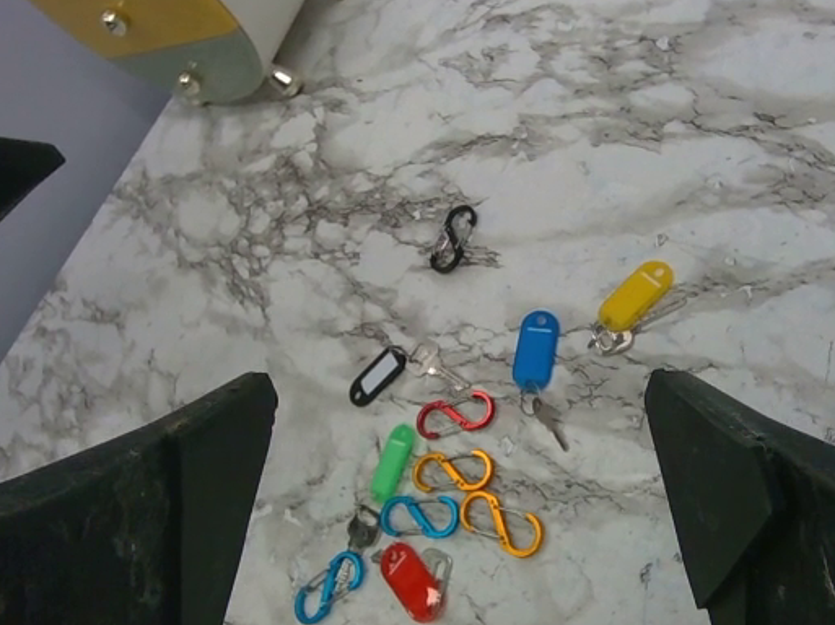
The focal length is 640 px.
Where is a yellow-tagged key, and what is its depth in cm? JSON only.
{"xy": [643, 288], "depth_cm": 35.3}
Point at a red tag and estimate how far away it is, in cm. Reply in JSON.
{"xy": [419, 593], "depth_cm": 33.9}
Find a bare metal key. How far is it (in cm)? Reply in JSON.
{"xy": [424, 362], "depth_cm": 40.8}
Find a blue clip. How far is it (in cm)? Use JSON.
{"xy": [326, 581], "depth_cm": 37.0}
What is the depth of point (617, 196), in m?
0.392
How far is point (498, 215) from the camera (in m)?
0.430
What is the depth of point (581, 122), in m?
0.430
